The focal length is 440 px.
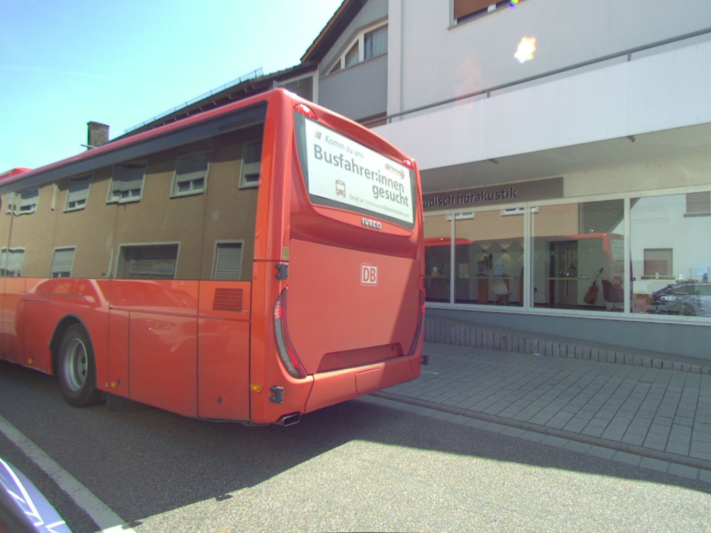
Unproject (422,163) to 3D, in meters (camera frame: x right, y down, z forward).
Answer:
(0.74, -1.11, 4.86)

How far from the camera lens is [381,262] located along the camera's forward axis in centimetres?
396

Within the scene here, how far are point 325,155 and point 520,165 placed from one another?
611 cm

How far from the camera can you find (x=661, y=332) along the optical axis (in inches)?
309

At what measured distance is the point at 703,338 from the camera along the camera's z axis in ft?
24.4

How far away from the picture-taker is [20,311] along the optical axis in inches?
236

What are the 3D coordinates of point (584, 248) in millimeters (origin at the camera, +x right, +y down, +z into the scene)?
(6773, -524, 12879)

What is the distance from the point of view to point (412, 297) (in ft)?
14.5

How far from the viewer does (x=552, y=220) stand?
13.5 meters

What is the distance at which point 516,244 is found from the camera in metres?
14.2

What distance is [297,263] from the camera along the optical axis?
316 cm

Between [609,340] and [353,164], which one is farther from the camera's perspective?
[609,340]

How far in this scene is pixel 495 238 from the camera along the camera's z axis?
14682 millimetres

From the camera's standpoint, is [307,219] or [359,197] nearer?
[307,219]

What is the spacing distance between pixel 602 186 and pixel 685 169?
4.34ft

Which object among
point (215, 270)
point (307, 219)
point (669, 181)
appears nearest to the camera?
point (307, 219)

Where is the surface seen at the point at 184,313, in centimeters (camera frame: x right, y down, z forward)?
(-144, 39, 379)

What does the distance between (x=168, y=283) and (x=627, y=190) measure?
8.19 meters

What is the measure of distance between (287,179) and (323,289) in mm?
831

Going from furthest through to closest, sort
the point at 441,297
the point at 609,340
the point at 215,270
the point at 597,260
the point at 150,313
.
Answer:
the point at 597,260 > the point at 609,340 > the point at 441,297 > the point at 150,313 > the point at 215,270

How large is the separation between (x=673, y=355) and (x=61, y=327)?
9.27 meters

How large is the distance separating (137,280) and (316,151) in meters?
2.21

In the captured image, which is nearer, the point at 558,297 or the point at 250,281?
the point at 250,281
